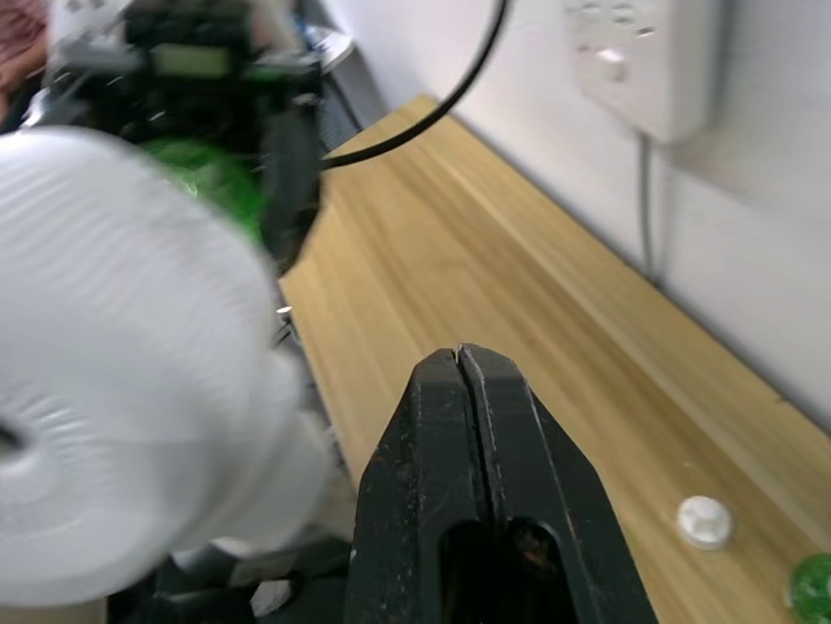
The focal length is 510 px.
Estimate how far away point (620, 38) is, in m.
0.240
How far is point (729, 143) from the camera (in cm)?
26.2
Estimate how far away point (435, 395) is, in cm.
7.4
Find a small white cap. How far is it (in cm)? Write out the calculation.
Location: (705, 523)
Endpoints: (704, 497), (704, 549)
Span in the image = 549 - 497 = 52 px
True span: about 2.9 cm
Distance = focal length * true span / span in the image = 510 * 2.9 / 52 = 28.4 cm
